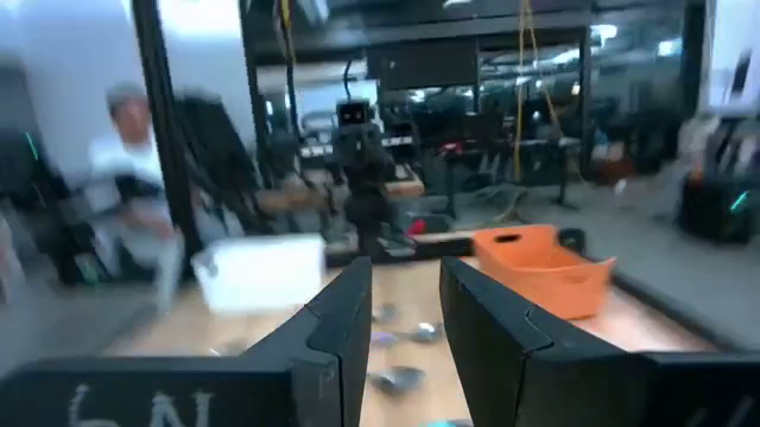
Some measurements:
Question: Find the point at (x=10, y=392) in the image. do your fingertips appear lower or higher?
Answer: higher

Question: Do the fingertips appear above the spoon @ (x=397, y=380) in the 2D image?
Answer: yes

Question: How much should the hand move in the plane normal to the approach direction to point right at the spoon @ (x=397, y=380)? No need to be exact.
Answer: right: 1 cm, down: 25 cm

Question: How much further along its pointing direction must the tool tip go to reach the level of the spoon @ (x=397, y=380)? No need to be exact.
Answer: 21 cm

